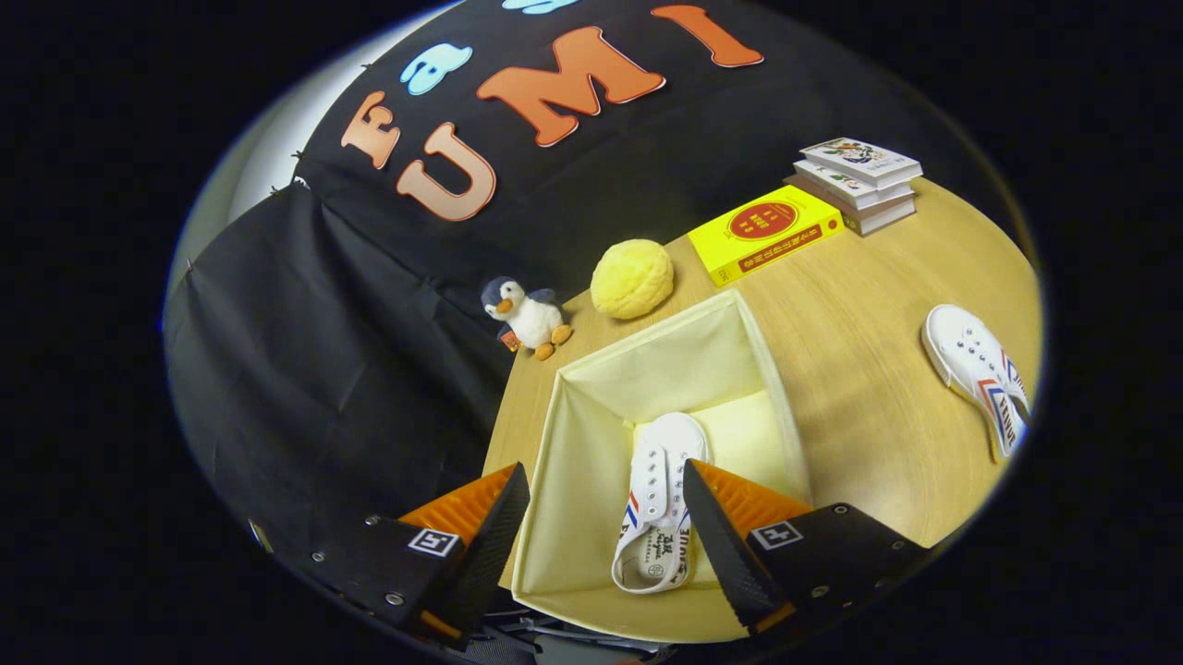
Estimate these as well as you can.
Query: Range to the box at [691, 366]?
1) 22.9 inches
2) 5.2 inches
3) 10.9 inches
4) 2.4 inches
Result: 3
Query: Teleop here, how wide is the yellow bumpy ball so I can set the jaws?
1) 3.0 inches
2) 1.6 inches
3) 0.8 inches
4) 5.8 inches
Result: 4
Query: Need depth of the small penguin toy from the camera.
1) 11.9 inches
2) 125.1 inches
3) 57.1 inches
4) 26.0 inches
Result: 4
